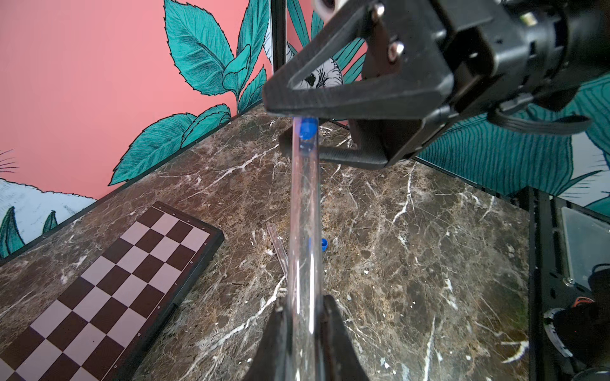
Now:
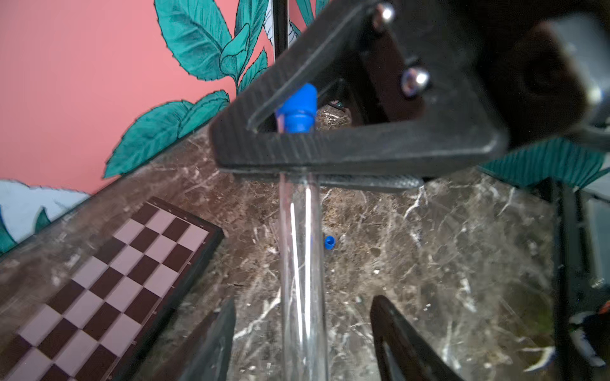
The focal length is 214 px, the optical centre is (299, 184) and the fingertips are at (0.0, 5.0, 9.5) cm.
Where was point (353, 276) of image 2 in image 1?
[344, 275]
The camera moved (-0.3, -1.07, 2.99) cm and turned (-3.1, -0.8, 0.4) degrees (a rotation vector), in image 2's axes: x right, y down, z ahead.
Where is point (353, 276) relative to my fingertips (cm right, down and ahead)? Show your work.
In image 1: (344, 275)
Lens distortion: small
Without the rotation = (344, 275) rotated by (3.1, 0.8, -0.4) degrees = (347, 262)
Shift in y = 262 − 276 = -14 px
Pixels from centre = 262 − 184 = 78 px
Depth = (focal length × move down − pixels from centre × move ahead) ÷ shift = (214 × (-1.07) − 78 × 2.99) ÷ (-14) = (-228.98 − 233.22) ÷ (-14) = -462.2 ÷ (-14) = 33.0 cm
Right of the camera ≈ 8.2 cm
Down from the camera ≈ 13.2 cm
Offset = (right, down, depth) − fingertips = (8.2, 13.2, 33.0) − (0.0, 5.0, 9.5) = (8.2, 8.2, 23.5) cm
Between the fingers? no
